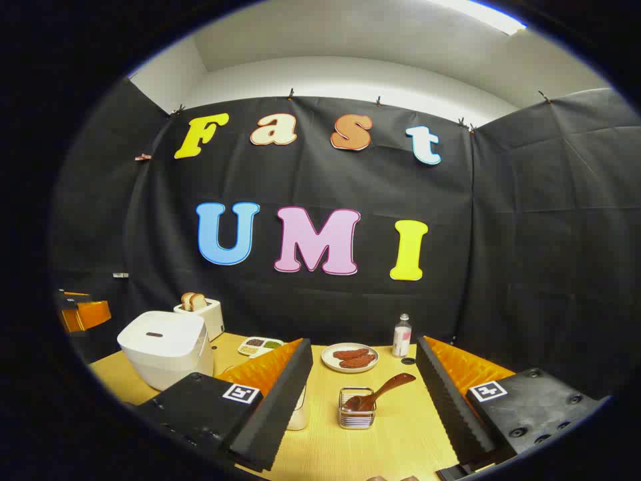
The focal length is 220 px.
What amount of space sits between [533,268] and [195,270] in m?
1.460

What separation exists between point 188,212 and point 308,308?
0.750 meters

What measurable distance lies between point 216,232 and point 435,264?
3.370ft

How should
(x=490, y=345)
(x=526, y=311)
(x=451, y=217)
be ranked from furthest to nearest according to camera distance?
1. (x=451, y=217)
2. (x=490, y=345)
3. (x=526, y=311)

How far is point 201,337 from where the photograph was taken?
1.463 feet

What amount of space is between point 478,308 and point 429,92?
1.573m

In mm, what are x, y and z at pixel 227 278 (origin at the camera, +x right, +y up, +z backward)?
(-427, -185, -888)

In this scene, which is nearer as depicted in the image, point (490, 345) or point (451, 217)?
point (490, 345)

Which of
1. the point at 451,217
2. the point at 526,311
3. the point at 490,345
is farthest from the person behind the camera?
the point at 451,217

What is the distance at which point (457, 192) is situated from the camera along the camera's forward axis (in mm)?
915

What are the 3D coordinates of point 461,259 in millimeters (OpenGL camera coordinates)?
(692, -107, -886)

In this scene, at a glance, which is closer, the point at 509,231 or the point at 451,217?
the point at 509,231

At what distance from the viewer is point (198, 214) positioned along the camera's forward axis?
2.894ft

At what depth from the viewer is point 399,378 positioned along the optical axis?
12.38 inches

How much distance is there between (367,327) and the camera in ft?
2.842

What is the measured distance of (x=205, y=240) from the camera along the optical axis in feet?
2.898

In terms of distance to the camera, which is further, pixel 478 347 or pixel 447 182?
pixel 447 182

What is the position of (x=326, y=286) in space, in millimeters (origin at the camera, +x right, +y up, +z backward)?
(23, -218, -883)

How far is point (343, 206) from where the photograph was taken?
90.4cm

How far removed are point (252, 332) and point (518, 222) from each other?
1.328 metres

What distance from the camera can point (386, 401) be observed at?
0.372m

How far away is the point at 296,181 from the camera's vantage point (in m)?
0.911

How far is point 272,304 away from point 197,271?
395 mm
